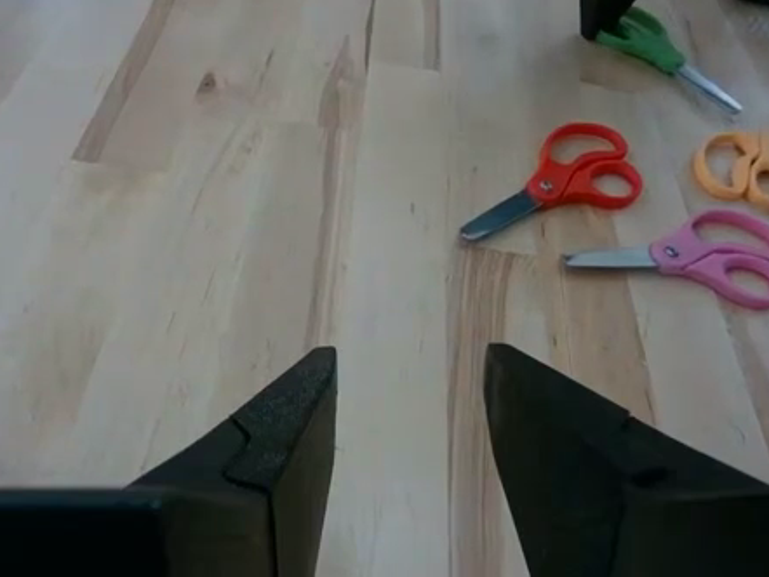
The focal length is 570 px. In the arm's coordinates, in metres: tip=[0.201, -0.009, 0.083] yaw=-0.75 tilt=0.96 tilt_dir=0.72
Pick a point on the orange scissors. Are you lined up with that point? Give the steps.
Orange scissors: pixel (761, 145)
Spot straight below the gripper: (354, 490)
Error right in the picture ≈ 0.233 m
Error up in the picture ≈ 0.194 m
Picture right, in the arm's axes = (cos(yaw), sin(yaw)) = (cos(-0.75), sin(-0.75)) = (0.732, -0.682)
Picture up, in the arm's axes = (-sin(yaw), cos(yaw)) = (0.682, 0.732)
Move = error right × picture right + error up × picture up = 0.233 × (0.732, -0.682) + 0.194 × (0.682, 0.732) = (0.303, -0.017) m
New position = tip + move = (0.201, -0.009) + (0.303, -0.017) = (0.504, -0.026) m
Distance to move = √(0.303² + (-0.017)²) = 0.303 m
Lined up (within 0.02 m)? 0.303 ≥ 0.02, so no
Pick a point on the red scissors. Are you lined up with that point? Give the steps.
Red scissors: pixel (559, 185)
Spot straight below the gripper: (354, 490)
Error right in the picture ≈ 0.101 m
Error up in the picture ≈ 0.146 m
Picture right, in the arm's axes = (cos(yaw), sin(yaw)) = (cos(-0.75), sin(-0.75)) = (0.732, -0.682)
Picture up, in the arm's axes = (-sin(yaw), cos(yaw)) = (0.682, 0.732)
Move = error right × picture right + error up × picture up = 0.101 × (0.732, -0.682) + 0.146 × (0.682, 0.732) = (0.174, 0.038) m
New position = tip + move = (0.201, -0.009) + (0.174, 0.038) = (0.375, 0.029) m
Distance to move = √(0.174² + 0.038²) = 0.178 m
Lined up (within 0.02 m)? 0.178 ≥ 0.02, so no
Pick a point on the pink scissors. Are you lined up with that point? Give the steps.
Pink scissors: pixel (695, 258)
Spot straight below the gripper: (354, 490)
Error right in the picture ≈ 0.159 m
Error up in the picture ≈ 0.108 m
Picture right, in the arm's axes = (cos(yaw), sin(yaw)) = (cos(-0.75), sin(-0.75)) = (0.732, -0.682)
Picture up, in the arm's axes = (-sin(yaw), cos(yaw)) = (0.682, 0.732)
Move = error right × picture right + error up × picture up = 0.159 × (0.732, -0.682) + 0.108 × (0.682, 0.732) = (0.190, -0.029) m
New position = tip + move = (0.201, -0.009) + (0.190, -0.029) = (0.391, -0.038) m
Distance to move = √(0.190² + (-0.029)²) = 0.192 m
Lined up (within 0.02 m)? 0.192 ≥ 0.02, so no
